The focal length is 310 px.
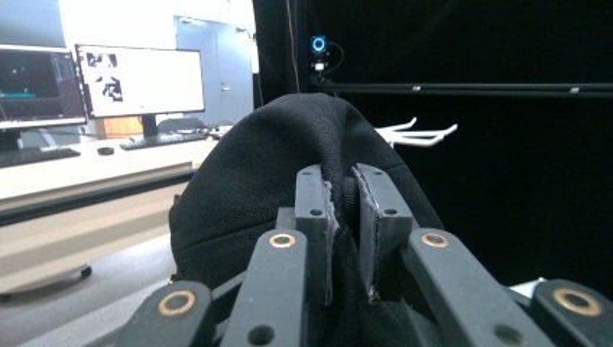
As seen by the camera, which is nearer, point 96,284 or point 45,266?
point 45,266

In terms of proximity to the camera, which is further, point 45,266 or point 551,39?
point 45,266

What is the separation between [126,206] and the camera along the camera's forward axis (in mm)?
1415

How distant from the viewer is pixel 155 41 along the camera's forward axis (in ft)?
12.429

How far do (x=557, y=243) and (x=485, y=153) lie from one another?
14.74 inches

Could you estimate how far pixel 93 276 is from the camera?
1.698 meters

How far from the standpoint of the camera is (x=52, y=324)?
136.1 centimetres

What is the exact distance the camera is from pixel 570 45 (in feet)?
3.007

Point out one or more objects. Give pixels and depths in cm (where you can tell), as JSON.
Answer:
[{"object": "black fabric", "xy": [246, 188], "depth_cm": 13.7}, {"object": "rack", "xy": [419, 133]}]

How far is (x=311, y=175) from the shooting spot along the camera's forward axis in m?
0.111

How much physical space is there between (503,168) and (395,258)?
1.217 metres

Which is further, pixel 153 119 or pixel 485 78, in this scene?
pixel 153 119

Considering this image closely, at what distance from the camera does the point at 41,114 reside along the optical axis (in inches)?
57.33

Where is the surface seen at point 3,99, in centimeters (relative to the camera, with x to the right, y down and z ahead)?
(-132.6, -32.7, 136.5)

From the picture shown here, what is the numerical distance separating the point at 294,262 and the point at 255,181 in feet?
0.250

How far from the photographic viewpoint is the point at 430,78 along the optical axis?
120.2 centimetres

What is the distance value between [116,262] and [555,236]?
6.986 ft

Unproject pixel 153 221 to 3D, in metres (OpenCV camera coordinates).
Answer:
(-0.744, 0.234, 1.521)
